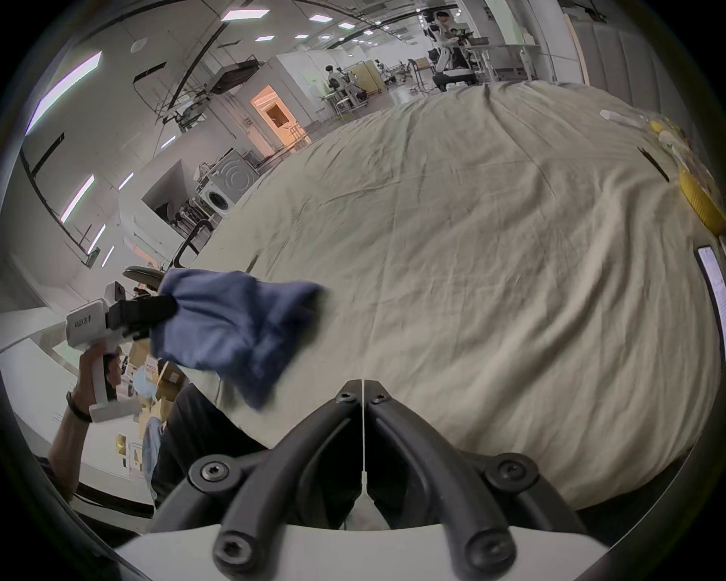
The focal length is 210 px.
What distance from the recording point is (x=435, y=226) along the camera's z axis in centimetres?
21.7

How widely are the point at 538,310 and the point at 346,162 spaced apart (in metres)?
0.50

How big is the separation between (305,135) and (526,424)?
23.243 feet

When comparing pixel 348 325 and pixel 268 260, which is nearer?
pixel 348 325

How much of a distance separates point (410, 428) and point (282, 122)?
8.15 metres

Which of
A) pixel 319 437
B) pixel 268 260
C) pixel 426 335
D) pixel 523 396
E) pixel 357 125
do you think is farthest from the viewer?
pixel 357 125

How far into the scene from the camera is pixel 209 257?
0.66 meters

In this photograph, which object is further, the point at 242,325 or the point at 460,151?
the point at 460,151

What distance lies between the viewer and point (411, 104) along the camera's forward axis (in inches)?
23.71

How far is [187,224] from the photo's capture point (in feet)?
16.75

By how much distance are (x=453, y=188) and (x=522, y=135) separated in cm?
20.3

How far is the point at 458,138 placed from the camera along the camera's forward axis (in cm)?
30.0

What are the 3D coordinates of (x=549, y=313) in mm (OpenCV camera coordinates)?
(138, 17, 119)

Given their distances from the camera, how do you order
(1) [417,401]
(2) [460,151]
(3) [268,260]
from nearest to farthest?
(1) [417,401] < (2) [460,151] < (3) [268,260]

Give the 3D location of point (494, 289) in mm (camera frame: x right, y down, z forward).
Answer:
(105, -1, 152)

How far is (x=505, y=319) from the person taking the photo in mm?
136

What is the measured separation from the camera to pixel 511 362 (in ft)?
0.39

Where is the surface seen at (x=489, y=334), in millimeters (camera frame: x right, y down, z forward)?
(92, 32, 137)

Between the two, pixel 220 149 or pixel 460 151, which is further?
pixel 220 149

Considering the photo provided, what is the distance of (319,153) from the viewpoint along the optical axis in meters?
0.66

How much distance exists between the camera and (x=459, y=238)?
193 mm

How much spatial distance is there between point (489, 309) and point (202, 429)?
1.583 feet

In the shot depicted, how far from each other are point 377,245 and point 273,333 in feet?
0.50
